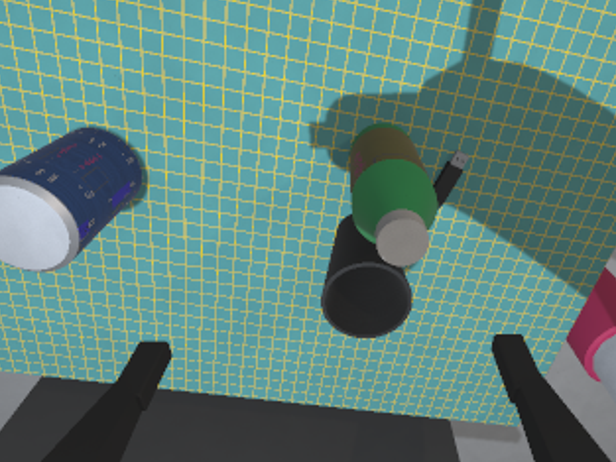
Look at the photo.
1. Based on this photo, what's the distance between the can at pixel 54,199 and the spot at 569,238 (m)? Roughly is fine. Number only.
0.42
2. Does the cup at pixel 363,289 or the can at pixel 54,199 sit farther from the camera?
cup
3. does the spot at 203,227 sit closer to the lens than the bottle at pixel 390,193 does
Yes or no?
No.
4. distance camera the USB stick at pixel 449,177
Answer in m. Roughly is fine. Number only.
0.40
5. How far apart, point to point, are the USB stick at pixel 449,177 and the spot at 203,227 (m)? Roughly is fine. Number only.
0.22
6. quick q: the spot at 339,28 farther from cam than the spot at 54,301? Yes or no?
No.
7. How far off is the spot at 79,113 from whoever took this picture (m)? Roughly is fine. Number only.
0.41
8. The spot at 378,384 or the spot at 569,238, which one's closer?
spot at 569,238
